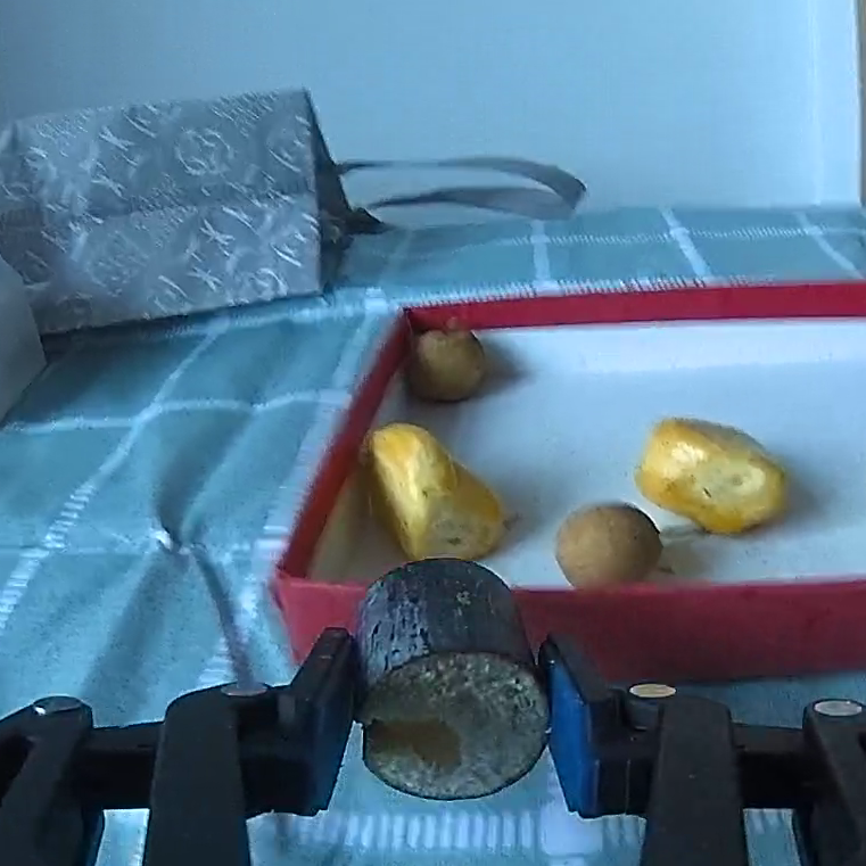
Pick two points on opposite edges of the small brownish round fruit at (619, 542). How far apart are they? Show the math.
True size ≈ 2.7 cm
Edge pixels: (556, 551), (660, 537)
Apparent size = √((660 − 556)² + (551 − 537)²) = 105 px
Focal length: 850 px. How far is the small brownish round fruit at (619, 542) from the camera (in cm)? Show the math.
Distance = focal length × true size / apparent size = 850 × 2.7 / 105 = 21.9 cm
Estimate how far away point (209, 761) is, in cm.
8.1
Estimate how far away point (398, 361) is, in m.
0.33
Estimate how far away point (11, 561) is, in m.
0.27
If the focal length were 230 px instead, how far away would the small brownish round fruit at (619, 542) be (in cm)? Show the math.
Distance = focal length × true size / apparent size = 230 × 2.7 / 105 = 5.9 cm
